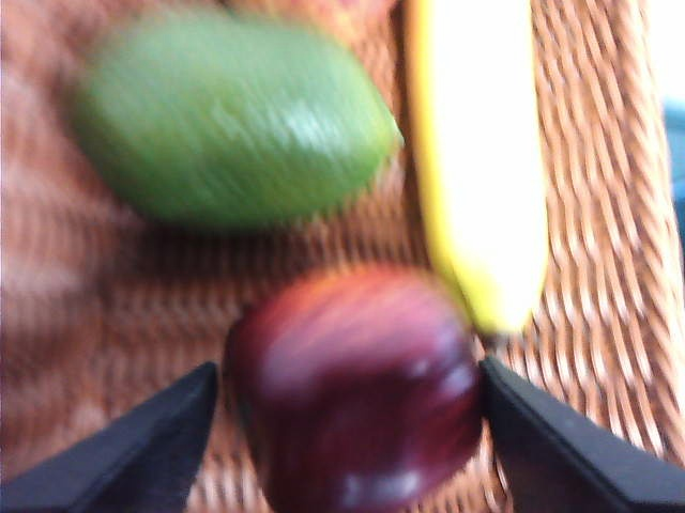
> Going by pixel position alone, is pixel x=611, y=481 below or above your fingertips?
below
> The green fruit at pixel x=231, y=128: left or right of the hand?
left
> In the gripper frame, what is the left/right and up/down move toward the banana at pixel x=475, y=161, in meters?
0.037 right, 0.046 up
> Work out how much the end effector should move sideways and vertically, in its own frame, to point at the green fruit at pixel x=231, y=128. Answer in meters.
0.028 left, 0.059 up
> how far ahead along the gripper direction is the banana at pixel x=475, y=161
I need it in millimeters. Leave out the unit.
44
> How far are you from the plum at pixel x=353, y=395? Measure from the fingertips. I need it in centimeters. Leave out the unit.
2.4
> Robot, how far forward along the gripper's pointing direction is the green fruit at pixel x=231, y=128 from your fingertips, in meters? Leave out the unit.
0.010
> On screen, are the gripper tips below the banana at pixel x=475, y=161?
yes
